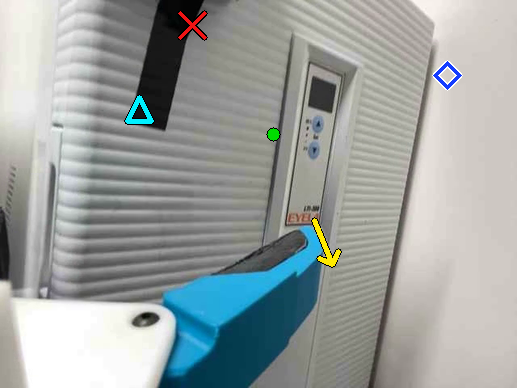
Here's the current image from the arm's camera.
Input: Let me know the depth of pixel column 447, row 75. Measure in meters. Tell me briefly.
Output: About 0.376m.
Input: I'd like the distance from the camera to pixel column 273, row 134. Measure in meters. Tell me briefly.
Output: Maybe 0.248m.
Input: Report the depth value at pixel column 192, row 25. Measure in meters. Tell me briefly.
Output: 0.190m or so.
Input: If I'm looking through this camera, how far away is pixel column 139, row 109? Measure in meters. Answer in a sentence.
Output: I'd estimate 0.188m.
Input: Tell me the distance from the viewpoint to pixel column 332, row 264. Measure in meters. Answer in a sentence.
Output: Its depth is about 0.318m.
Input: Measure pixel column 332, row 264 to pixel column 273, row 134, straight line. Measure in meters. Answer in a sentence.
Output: It's about 0.136m.
